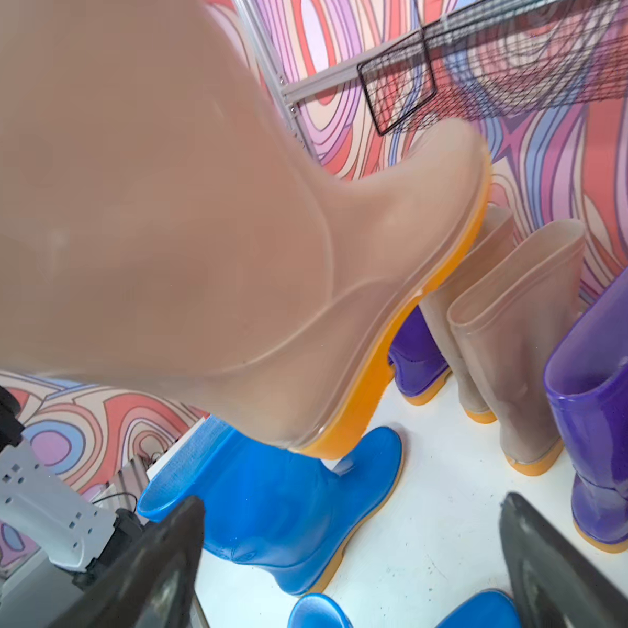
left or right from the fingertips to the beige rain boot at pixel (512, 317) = Right.
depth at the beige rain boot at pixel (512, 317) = 0.335 metres.
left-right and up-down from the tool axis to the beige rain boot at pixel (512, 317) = Right: 0.149 metres, down: 0.065 metres.
